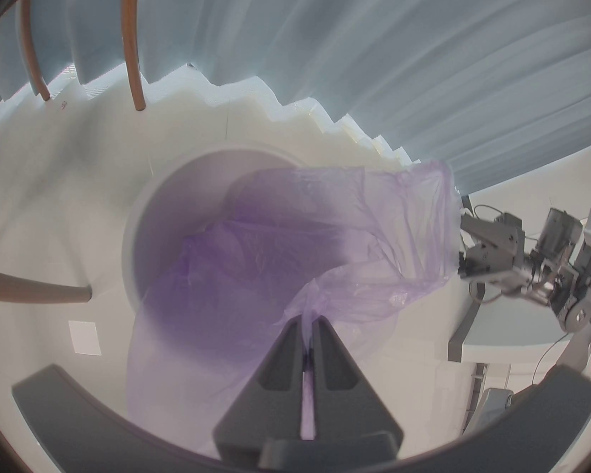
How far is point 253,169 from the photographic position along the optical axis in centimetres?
19.4

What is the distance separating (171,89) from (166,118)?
110 mm

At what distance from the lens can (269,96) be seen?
50.0cm

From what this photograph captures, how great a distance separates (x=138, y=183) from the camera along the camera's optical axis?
0.302 meters

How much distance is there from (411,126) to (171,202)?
889mm

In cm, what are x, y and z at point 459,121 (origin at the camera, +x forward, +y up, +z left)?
(54.3, 50.4, -73.1)

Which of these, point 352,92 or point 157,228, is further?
point 352,92

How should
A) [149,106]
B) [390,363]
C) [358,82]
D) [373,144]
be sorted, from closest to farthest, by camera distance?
[149,106]
[358,82]
[390,363]
[373,144]

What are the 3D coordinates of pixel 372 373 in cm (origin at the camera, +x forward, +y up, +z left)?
(50.3, -45.8, -24.7)

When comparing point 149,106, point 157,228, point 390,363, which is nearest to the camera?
point 157,228

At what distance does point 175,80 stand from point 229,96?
0.554 ft

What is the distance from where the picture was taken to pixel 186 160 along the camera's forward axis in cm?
14.0

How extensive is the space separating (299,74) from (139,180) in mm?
459

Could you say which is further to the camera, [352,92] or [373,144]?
[373,144]

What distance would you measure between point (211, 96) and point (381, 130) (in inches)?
24.79

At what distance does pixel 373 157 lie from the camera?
0.722 meters

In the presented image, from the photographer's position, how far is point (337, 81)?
1.530 ft

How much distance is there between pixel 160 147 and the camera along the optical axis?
1.083 ft

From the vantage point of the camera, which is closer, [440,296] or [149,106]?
[149,106]

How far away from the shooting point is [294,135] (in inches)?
20.60

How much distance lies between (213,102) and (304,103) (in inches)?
12.64

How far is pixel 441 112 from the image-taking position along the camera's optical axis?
0.510m

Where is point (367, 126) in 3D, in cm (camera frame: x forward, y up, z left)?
(64.1, 44.4, -29.1)
